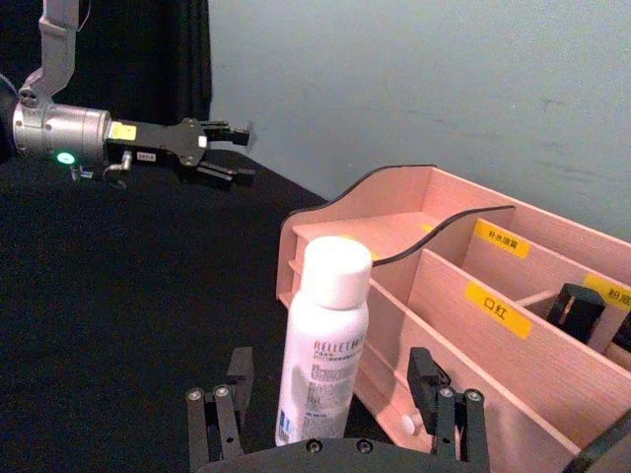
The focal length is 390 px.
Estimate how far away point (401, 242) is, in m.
0.370
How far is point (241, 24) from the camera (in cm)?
83.3
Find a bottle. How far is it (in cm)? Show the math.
Pixel: (320, 356)
Opposite edges: (286, 338), (361, 347)
Size in pixels = sqrt((361 - 286)**2 + (347 - 338)**2) = 76 px
Real size ~ 4.2 cm
Depth = focal length * real size / size in pixels = 390 * 4.2 / 76 = 21.6 cm
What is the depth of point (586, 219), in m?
0.389
